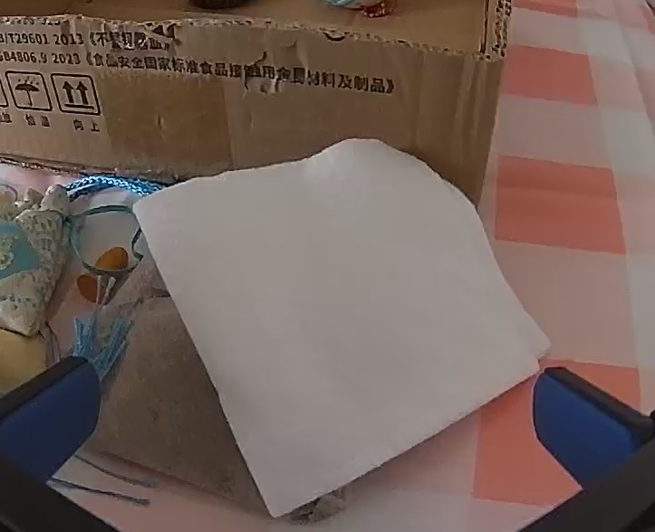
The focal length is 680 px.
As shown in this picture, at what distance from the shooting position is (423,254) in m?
0.21

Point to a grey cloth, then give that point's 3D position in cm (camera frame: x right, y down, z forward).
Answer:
(179, 406), at (-4.3, 4.1, 19.2)

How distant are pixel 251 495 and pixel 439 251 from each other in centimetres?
9.7

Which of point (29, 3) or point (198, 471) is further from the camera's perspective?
point (29, 3)

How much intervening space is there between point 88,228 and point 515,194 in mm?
180

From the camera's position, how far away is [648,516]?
74mm

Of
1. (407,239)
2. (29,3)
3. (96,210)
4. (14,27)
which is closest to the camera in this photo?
(407,239)

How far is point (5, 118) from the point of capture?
27.4cm

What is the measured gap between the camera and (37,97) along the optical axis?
262 millimetres

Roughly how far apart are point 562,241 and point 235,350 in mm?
149

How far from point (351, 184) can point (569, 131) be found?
0.506 feet

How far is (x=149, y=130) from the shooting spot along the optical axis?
26.3cm

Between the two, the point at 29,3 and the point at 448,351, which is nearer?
the point at 448,351

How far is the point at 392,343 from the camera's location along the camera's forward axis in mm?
195

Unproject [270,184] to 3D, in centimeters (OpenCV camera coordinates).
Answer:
(-1.8, -2.6, 21.3)

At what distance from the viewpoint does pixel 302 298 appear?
19.5 centimetres

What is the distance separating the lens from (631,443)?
102 millimetres

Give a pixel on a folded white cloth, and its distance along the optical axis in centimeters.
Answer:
(342, 307), 19.5 centimeters

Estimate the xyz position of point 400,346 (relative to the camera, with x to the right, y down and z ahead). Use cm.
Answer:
(2.1, 2.4, 19.7)
